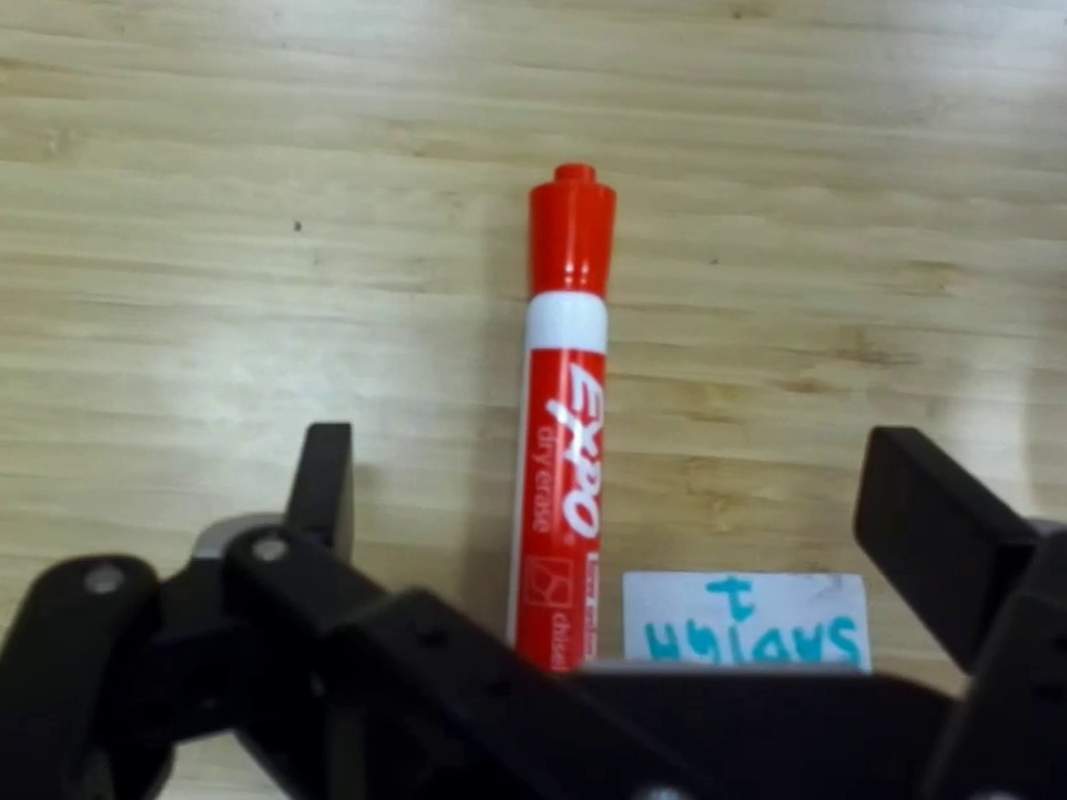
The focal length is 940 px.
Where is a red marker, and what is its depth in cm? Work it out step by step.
Position in the image: (570, 203)
Edges: (522, 415), (603, 419)
Size in pixels = √((603 - 522)² + (419 - 415)²) = 81 px
Physical size ≈ 1.6 cm
Distance from the camera = focal length · physical size / size in pixels = 940 · 1.6 / 81 = 18.6 cm
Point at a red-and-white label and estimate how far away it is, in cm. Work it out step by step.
Position in the image: (559, 559)
Edges: (523, 509), (600, 512)
Size in pixels = √((600 - 523)² + (512 - 509)²) = 77 px
Physical size ≈ 1.5 cm
Distance from the camera = focal length · physical size / size in pixels = 940 · 1.5 / 77 = 18.3 cm
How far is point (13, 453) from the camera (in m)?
0.194
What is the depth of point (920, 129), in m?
0.208
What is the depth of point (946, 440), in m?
0.198
